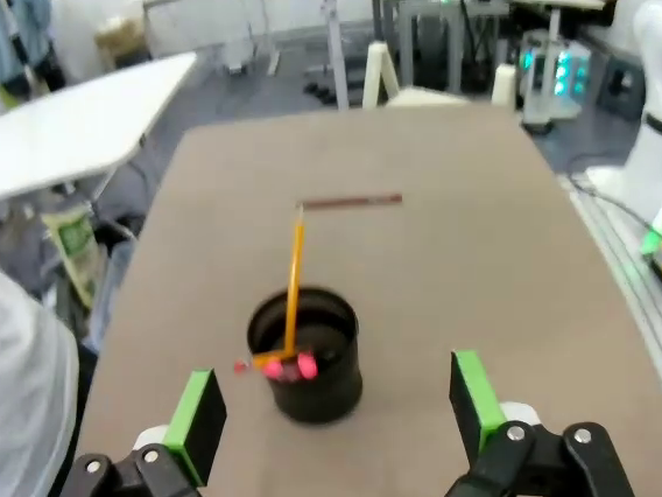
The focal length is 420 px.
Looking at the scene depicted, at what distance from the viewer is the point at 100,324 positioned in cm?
142.3

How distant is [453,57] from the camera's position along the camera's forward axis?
204.9cm

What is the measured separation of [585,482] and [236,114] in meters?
2.897

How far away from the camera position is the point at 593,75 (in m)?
2.817

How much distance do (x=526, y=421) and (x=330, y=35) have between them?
2.295 metres

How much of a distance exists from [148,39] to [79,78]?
1.269 m

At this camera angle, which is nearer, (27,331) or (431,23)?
(27,331)

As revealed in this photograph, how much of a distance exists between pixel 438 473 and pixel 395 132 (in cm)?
52.3

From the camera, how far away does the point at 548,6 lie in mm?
1908

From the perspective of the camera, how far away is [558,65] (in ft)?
6.964

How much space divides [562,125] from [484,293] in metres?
2.352

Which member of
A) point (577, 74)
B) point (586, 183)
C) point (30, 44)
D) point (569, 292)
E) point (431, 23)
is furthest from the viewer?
point (431, 23)

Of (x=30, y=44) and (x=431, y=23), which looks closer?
(x=30, y=44)

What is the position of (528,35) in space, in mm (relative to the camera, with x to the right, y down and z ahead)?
(1135, -1229, 2042)

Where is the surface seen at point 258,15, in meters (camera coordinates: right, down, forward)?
(-0.659, -2.116, 3.417)

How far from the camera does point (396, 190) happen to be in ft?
1.843

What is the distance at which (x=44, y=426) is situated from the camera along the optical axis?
0.420 metres

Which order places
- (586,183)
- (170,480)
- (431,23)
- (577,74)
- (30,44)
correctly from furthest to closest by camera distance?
(431,23)
(577,74)
(30,44)
(586,183)
(170,480)

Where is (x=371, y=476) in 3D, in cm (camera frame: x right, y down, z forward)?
(3.3, 18.7, 31.3)

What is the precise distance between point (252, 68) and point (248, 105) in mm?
731

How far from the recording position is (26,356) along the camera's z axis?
0.423 m

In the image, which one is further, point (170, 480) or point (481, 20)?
point (481, 20)

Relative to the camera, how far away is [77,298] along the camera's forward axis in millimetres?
1511
